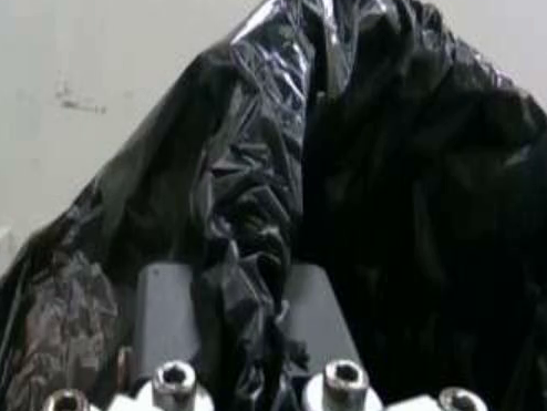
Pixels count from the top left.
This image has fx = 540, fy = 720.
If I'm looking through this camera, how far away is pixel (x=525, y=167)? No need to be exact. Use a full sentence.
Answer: The picture puts pixel (x=525, y=167) at a depth of 22 cm.
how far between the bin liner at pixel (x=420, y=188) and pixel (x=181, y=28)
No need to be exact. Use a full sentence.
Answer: The real-world distance between the bin liner at pixel (x=420, y=188) and pixel (x=181, y=28) is approximately 124 cm.
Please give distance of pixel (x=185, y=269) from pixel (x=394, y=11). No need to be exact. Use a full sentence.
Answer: From pixel (x=185, y=269) to pixel (x=394, y=11) it is 11 cm.
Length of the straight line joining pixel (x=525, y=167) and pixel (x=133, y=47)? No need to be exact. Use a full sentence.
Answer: Between pixel (x=525, y=167) and pixel (x=133, y=47), the distance is 126 cm.
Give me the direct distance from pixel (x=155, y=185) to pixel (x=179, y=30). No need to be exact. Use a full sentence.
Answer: The estimated distance from pixel (x=179, y=30) to pixel (x=155, y=185) is 129 cm.
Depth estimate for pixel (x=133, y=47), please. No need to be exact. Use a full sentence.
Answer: In this image, the depth of pixel (x=133, y=47) is roughly 136 cm.
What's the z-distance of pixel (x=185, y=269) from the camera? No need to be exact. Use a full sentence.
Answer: The camera sees pixel (x=185, y=269) at a depth of 13 cm.
